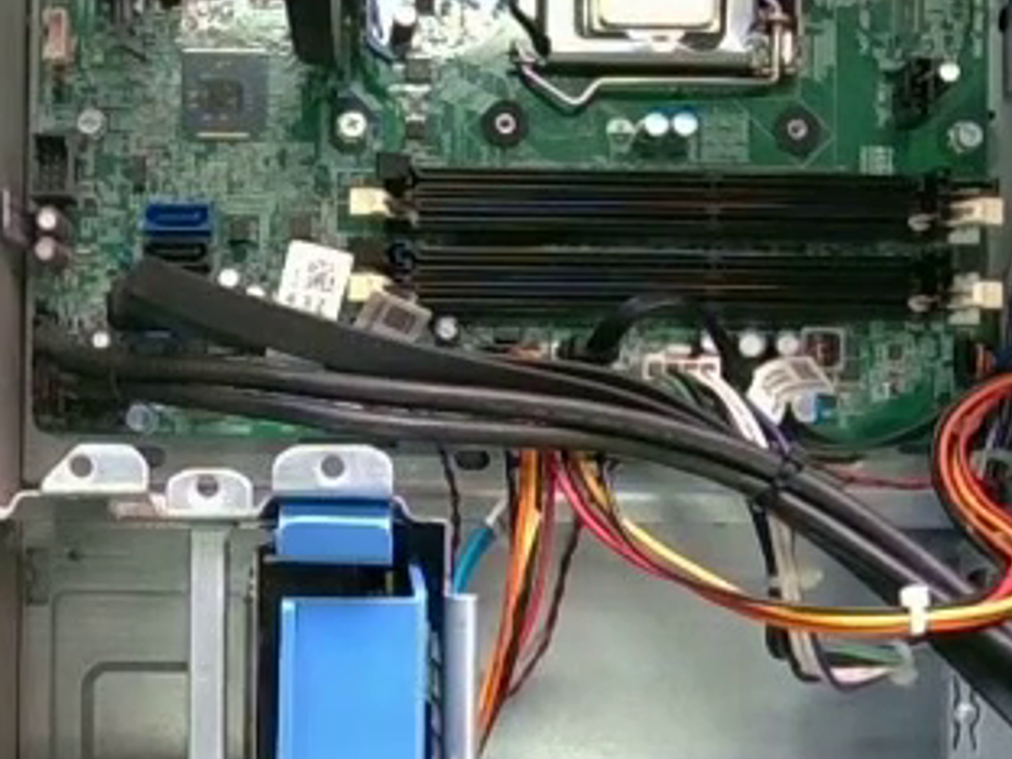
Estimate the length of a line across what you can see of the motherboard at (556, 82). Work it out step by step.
True span ≈ 24.6 cm
Edge pixels: (34, 82), (990, 82)
Apparent span = 990 − 34 = 956 px
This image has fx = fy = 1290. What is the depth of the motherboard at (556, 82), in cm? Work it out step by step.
Depth = focal length × true span ÷ apparent span = 1290 × 24.6 ÷ 956 = 33.2 cm
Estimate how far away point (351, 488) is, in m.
0.184
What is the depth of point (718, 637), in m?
0.343
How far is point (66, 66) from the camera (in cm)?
32.5
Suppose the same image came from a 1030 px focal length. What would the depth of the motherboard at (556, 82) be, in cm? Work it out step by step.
Depth = focal length × true span ÷ apparent span = 1030 × 24.6 ÷ 956 = 26.5 cm
